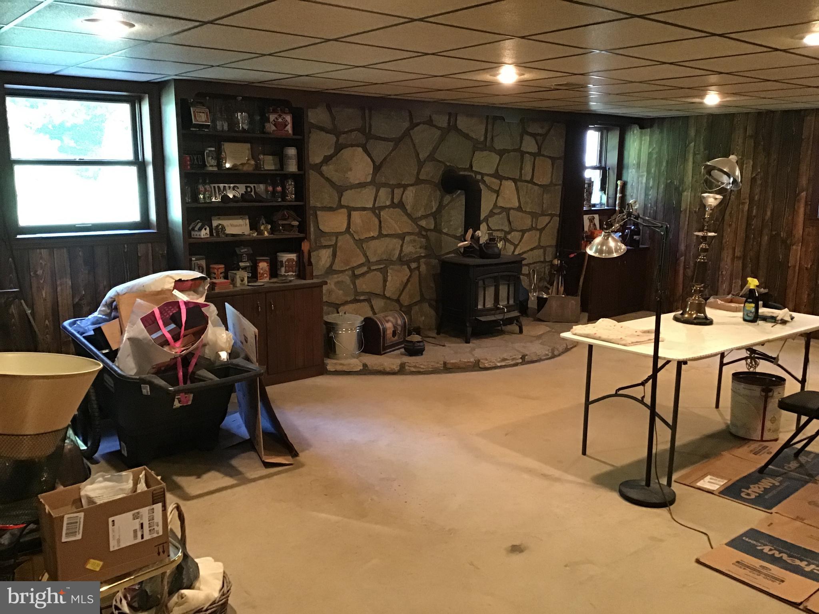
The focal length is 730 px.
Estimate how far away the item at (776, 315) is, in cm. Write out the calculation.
Edge pixels: (758, 316), (794, 317)
True size ≈ 21.7 cm
Apparent size = √((794 - 758)² + (317 - 316)²) = 36 px
Depth = focal length × true size / apparent size = 730 × 21.7 / 36 = 440.0 cm
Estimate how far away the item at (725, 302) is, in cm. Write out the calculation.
Edge pixels: (707, 300), (743, 305)
True size ≈ 24.5 cm
Apparent size = √((743 - 707)² + (305 - 300)²) = 36 px
Depth = focal length × true size / apparent size = 730 × 24.5 / 36 = 496.8 cm
